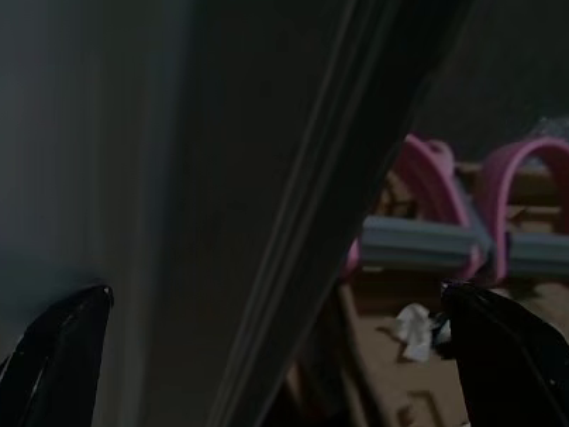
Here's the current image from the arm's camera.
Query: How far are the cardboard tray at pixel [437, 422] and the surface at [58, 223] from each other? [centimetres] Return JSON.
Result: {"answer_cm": 32.9}
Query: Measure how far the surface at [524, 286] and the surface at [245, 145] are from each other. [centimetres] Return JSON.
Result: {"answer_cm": 38.6}
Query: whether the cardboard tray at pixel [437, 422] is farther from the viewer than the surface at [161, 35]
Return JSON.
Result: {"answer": true}
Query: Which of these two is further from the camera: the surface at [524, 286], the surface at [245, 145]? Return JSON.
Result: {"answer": "surface at [524, 286]"}
